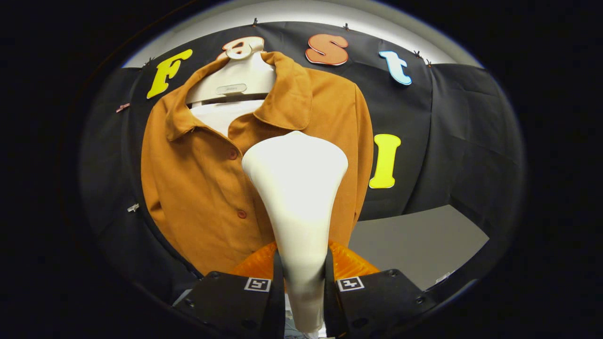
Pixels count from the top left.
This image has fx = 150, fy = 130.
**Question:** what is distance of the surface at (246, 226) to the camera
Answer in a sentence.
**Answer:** The depth is 0.216 m.

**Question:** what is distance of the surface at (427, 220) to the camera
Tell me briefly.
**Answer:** Roughly 0.354 m from the viewpoint.

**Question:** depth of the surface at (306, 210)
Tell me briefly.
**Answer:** About 0.101 m.

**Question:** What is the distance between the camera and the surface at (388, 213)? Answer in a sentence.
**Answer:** I'd say 0.842 m.

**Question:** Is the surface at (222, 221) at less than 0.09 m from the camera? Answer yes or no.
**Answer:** No.

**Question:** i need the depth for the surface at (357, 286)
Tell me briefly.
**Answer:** Depth: 0.058 m.

